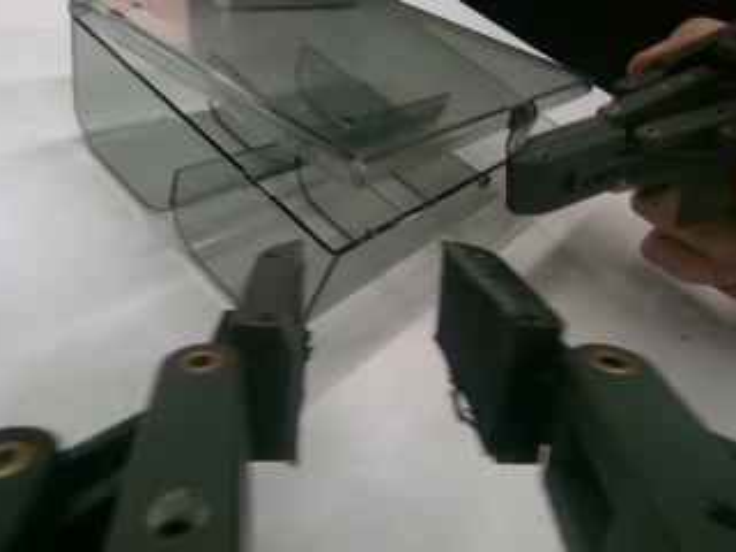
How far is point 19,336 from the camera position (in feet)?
0.403

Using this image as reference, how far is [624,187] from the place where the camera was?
0.628 ft

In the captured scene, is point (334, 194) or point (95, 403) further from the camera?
point (334, 194)

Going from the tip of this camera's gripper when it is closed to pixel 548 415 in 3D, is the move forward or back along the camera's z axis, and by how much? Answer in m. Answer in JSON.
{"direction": "back", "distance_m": 0.032}

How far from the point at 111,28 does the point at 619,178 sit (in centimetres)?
18.1

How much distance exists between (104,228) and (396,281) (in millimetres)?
107

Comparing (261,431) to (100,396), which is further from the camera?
(100,396)

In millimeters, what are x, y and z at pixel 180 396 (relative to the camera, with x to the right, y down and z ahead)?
(-24, 15, 62)

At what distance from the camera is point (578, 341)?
0.221 m

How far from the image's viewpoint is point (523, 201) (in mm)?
184

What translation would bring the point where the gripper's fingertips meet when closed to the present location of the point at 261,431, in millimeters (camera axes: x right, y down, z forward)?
(-16, 23, -34)

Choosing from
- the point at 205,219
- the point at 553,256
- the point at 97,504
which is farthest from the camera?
the point at 553,256

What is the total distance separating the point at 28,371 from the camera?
11.8 cm

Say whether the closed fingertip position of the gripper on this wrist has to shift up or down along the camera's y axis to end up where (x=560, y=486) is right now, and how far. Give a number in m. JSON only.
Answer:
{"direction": "down", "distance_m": 0.029}

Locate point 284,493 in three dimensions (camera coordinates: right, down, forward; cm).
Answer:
(-2.2, 5.5, 12.6)

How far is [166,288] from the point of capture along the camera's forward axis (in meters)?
0.151

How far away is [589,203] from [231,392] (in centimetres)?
30.3

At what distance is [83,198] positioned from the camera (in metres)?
0.162

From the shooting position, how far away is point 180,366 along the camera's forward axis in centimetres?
6.8

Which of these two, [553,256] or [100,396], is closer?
[100,396]

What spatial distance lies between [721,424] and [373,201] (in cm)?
17.2

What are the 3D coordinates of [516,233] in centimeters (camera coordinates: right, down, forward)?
(7.4, -2.2, 26.1)

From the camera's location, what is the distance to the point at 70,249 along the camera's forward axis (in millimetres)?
146

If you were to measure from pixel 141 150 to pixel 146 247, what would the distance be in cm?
3.2

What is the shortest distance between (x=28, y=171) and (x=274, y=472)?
0.131m

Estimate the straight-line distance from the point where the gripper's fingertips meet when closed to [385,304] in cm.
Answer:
7.6

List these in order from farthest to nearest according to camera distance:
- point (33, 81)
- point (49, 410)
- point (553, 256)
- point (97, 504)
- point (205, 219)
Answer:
point (553, 256)
point (33, 81)
point (205, 219)
point (49, 410)
point (97, 504)
